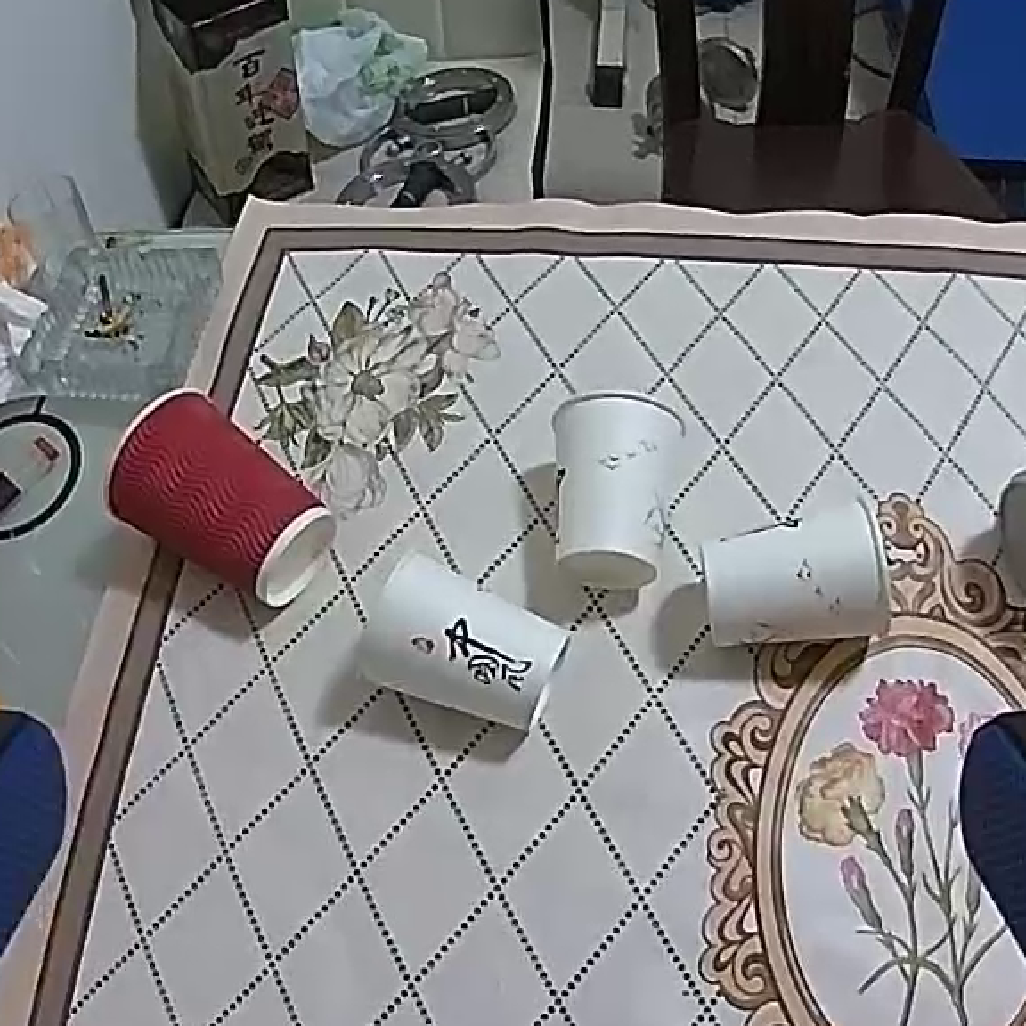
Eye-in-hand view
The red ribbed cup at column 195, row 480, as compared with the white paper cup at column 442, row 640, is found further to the left in the image.
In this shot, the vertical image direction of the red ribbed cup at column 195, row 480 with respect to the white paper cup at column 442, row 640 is up.
